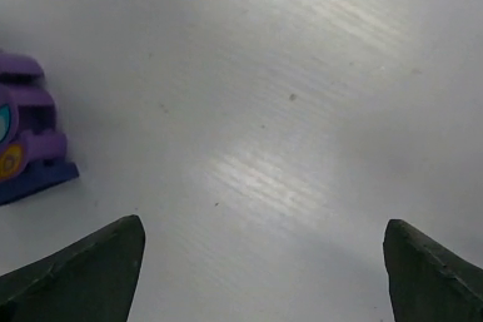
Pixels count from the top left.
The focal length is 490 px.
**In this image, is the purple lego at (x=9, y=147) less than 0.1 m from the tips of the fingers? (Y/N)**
N

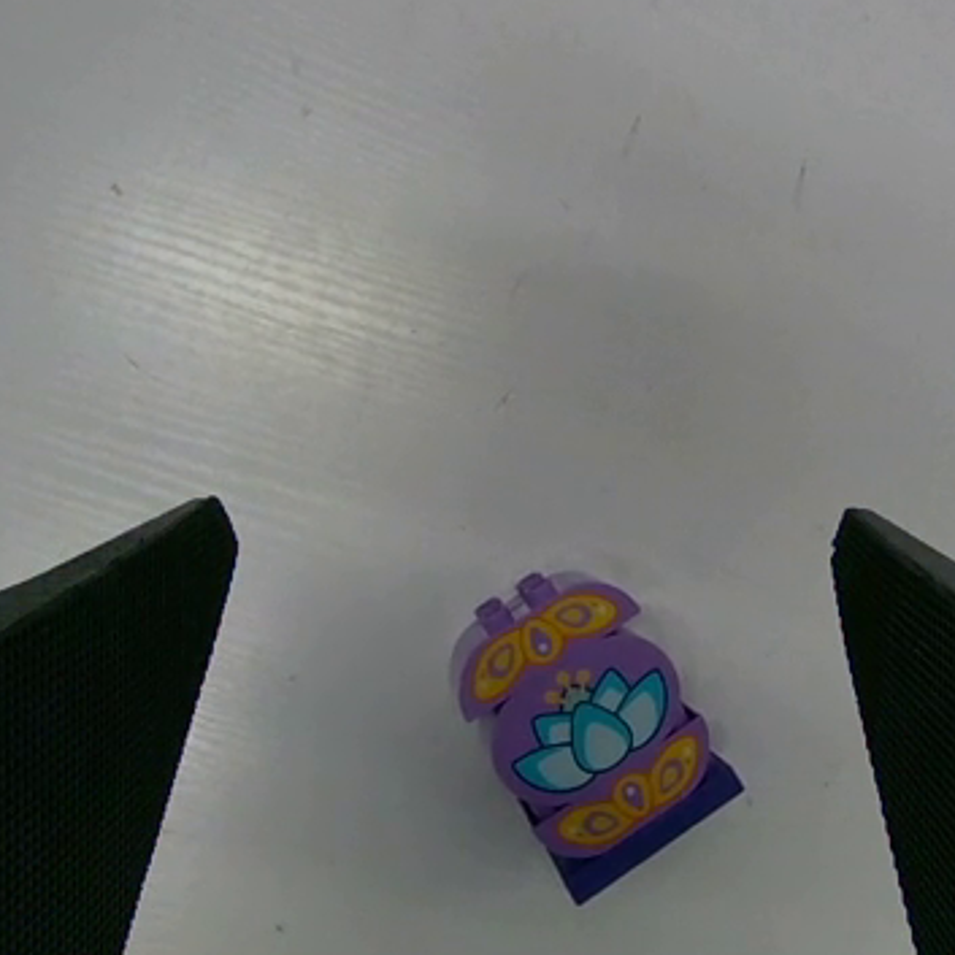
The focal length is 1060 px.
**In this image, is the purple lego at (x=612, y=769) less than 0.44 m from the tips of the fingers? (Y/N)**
Y

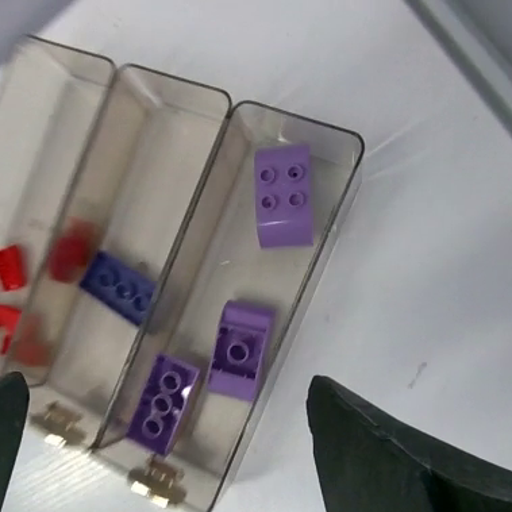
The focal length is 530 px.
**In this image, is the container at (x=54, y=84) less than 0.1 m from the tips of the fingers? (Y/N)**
N

